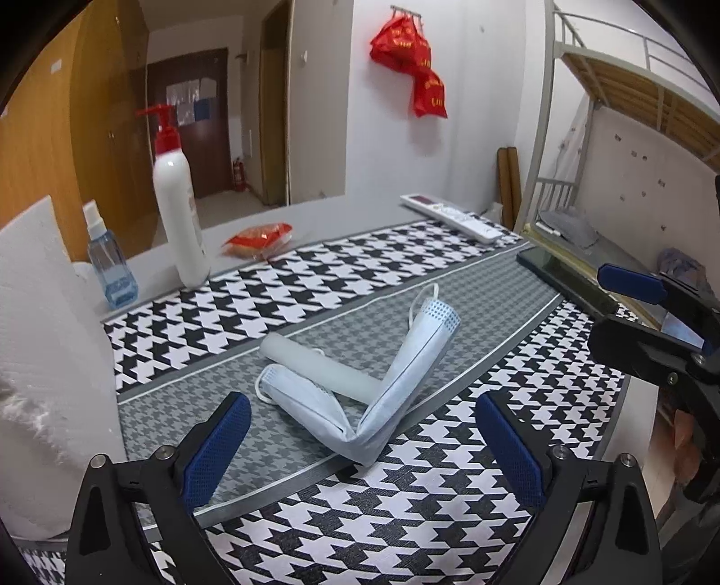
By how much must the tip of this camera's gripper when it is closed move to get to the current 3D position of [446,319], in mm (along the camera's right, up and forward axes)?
(44, 31, 9)

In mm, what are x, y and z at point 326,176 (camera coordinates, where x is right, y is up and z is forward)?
(-194, 754, 1394)

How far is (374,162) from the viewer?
1275mm

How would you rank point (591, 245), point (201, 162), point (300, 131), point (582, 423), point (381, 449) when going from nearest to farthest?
point (381, 449) < point (582, 423) < point (591, 245) < point (300, 131) < point (201, 162)

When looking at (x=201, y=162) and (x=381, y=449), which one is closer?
(x=381, y=449)

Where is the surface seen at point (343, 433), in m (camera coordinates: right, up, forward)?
(-0.008, -0.054, 0.117)

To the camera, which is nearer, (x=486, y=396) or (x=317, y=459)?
(x=486, y=396)

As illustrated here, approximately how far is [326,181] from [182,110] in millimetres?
2687

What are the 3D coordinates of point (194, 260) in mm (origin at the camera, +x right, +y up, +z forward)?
(-174, 54, 245)

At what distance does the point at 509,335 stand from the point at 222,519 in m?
0.261

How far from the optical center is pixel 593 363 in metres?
0.200

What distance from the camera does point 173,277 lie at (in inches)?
10.95

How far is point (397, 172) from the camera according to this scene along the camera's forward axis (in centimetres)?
138.8

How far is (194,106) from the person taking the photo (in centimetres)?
217.8

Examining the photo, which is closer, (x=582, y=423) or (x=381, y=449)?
(x=381, y=449)

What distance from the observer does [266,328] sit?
8.80 inches

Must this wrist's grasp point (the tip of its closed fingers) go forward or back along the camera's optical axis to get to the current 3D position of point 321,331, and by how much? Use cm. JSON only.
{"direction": "forward", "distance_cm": 9.3}

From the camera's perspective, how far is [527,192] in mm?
1104

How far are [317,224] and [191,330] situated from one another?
240 millimetres

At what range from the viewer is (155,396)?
0.527ft

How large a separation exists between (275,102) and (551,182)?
2.339 m

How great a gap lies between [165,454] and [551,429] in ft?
0.731

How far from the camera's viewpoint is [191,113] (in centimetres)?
220.8

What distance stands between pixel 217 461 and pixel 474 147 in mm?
2084

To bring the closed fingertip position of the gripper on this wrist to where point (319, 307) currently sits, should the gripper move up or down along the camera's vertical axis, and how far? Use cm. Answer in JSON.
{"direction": "up", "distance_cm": 4.0}

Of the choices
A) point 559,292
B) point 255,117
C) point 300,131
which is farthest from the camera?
point 255,117

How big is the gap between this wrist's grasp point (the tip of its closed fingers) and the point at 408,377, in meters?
0.023
